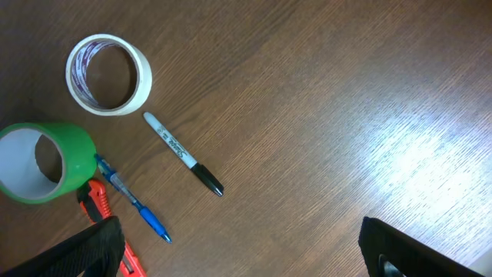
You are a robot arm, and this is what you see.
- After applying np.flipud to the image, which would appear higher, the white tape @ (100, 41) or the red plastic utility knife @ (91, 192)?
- the red plastic utility knife
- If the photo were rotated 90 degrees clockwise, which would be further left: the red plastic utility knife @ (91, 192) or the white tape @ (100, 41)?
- the red plastic utility knife
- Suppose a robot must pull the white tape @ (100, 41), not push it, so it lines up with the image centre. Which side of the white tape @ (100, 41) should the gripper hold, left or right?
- right
